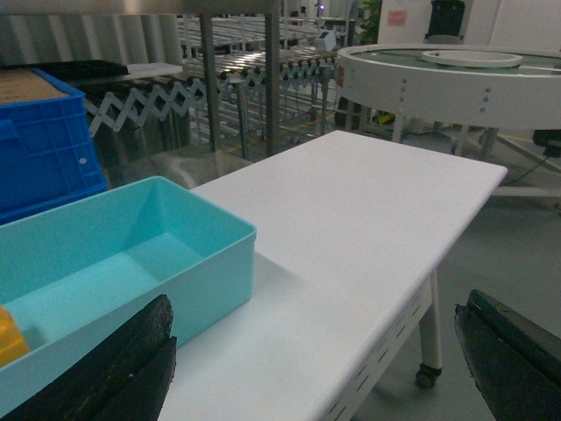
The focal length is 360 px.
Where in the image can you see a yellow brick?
(10, 333)

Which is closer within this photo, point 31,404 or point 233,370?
point 31,404

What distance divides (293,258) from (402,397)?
863 mm

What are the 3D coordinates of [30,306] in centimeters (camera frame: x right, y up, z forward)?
(-32.9, -11.3, 45.4)

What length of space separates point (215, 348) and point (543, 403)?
14.24 inches

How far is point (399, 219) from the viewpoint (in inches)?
24.99

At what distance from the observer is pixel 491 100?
5.247 ft

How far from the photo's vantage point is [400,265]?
51.9 cm

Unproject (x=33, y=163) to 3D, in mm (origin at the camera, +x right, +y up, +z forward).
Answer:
(-408, 90, 571)

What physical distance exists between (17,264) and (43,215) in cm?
7.1

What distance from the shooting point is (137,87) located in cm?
160.1

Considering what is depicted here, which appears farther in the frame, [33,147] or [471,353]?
[33,147]

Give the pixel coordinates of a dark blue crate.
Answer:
(45, 140)

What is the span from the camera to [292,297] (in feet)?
1.51

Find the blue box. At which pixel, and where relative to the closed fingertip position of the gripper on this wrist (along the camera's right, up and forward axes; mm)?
(131,254), offset (-248, -33, 446)

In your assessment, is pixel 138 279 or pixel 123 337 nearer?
pixel 123 337

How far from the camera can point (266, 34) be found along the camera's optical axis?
3.956ft

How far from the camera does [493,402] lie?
9.2 cm

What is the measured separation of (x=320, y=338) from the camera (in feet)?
1.32

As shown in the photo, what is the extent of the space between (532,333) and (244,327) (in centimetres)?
37.1
